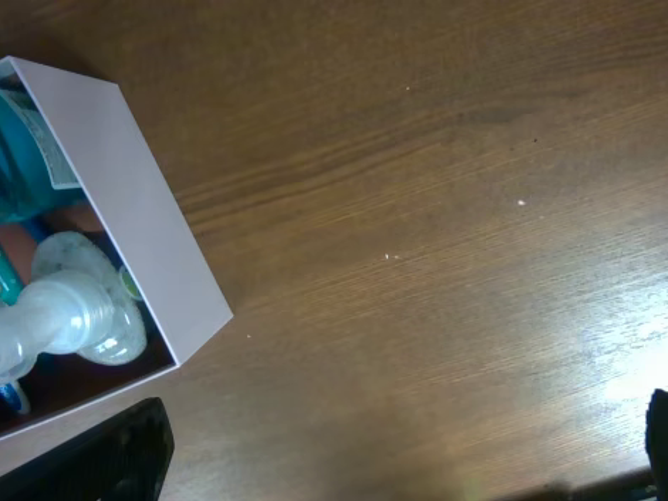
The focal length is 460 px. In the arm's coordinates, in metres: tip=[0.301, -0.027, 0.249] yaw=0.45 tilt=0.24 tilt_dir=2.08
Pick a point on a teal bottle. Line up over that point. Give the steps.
Teal bottle: at (7, 180)
Spot straight below the gripper: (397, 236)
Error right in the picture ≈ -0.194 m
Error up in the picture ≈ 0.045 m
Picture right, in the arm's axes = (cos(yaw), sin(yaw)) = (cos(0.45), sin(0.45)) = (0.900, 0.435)
Picture up, in the arm's axes = (-sin(yaw), cos(yaw)) = (-0.435, 0.900)
Move = error right × picture right + error up × picture up = -0.194 × (0.900, 0.435) + 0.045 × (-0.435, 0.900) = (-0.194, -0.044) m
New position = tip + move = (0.301, -0.027) + (-0.194, -0.044) = (0.107, -0.071) m
Length of the move = √((-0.194)² + (-0.044)²) = 0.199 m
Lined up before moving (within 0.02 m)? 0.199 ≥ 0.02, so no
